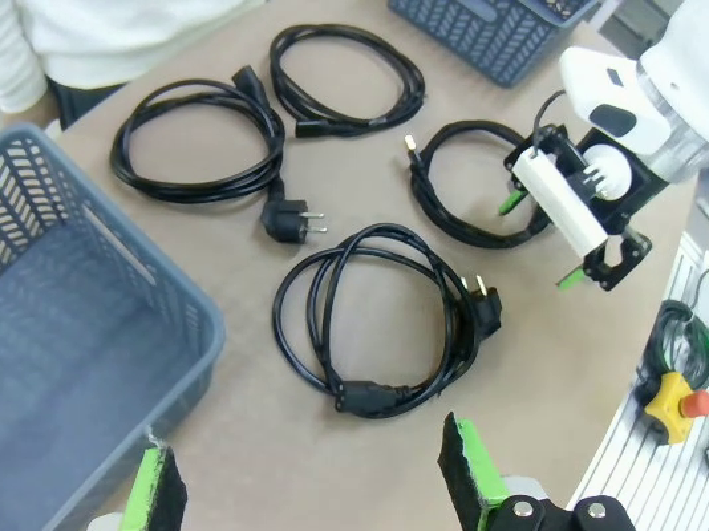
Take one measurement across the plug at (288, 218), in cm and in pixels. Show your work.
Physical size ~ 4.1 cm
Edge pixels: (272, 237), (304, 201)
Size in pixels = sqrt((304 - 272)**2 + (237 - 201)**2) = 48 px
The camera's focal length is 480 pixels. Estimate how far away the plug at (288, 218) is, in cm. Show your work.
Depth = focal length * physical size / size in pixels = 480 * 4.1 / 48 = 41.0 cm
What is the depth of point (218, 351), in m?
0.247
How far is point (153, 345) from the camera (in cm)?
36.1
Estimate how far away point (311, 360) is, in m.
0.384
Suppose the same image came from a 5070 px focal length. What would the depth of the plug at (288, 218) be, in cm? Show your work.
Depth = focal length * physical size / size in pixels = 5070 * 4.1 / 48 = 433.1 cm
